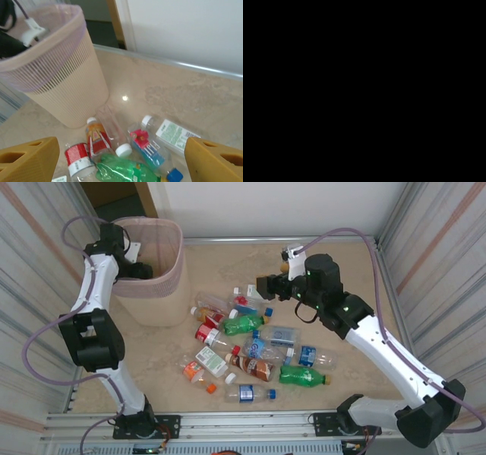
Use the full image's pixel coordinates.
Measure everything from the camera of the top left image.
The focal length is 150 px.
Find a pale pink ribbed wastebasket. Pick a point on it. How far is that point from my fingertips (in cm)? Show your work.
Where the fingertips would meet: at (121, 144), depth ≈ 9.4 cm
Pale pink ribbed wastebasket: at (65, 87), depth ≈ 36.7 cm
Forward = object depth − fingertip depth = 36.7 − 9.4 = 27.3 cm
Right of the fingertips ≈ -13.7 cm
Down from the fingertips ≈ -4.1 cm
Total distance = √(forward² + right² + down²) = √(27.3² + (-13.7)² + (-4.1)²) = 30.8 cm
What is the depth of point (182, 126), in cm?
41.7
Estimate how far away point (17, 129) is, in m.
0.56
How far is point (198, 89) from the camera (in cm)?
48.3
